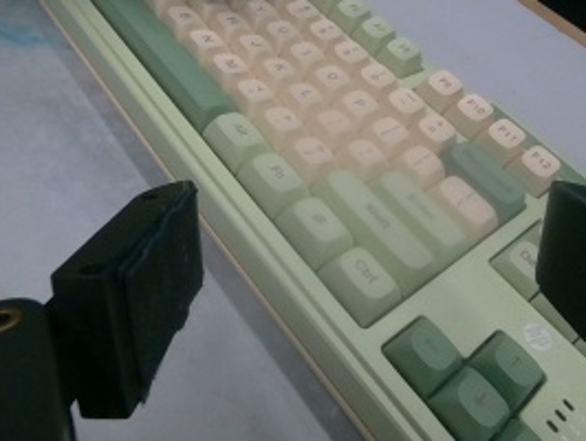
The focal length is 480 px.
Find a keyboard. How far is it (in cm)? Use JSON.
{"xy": [373, 177], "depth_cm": 18.1}
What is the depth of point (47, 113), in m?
0.192
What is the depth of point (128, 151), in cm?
19.1
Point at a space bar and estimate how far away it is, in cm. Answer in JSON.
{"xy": [188, 84], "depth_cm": 18.6}
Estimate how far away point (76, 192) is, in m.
0.172
